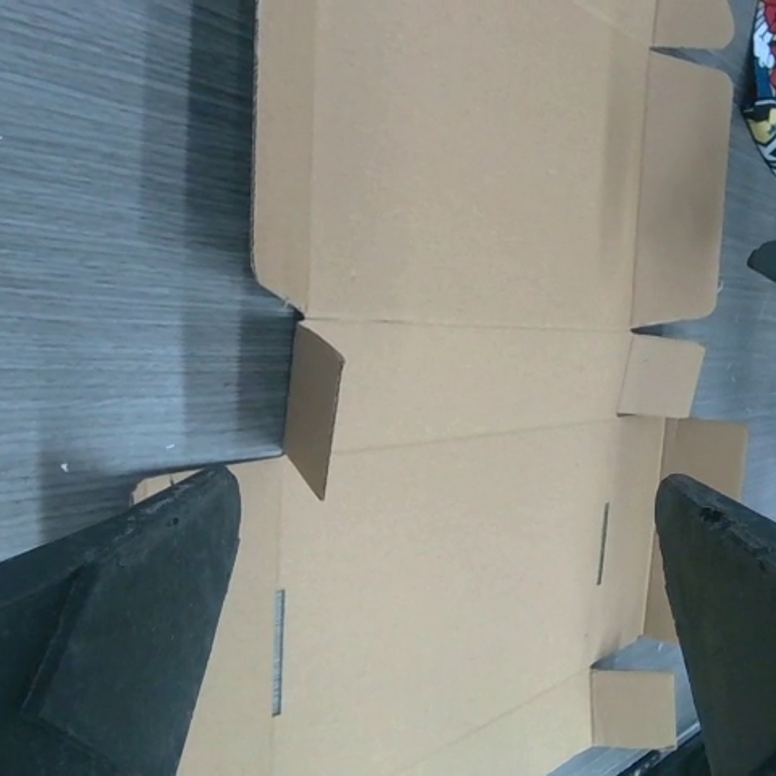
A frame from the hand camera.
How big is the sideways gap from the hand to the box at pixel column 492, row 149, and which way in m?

0.022 meters to the right.

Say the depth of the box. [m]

0.359 meters.

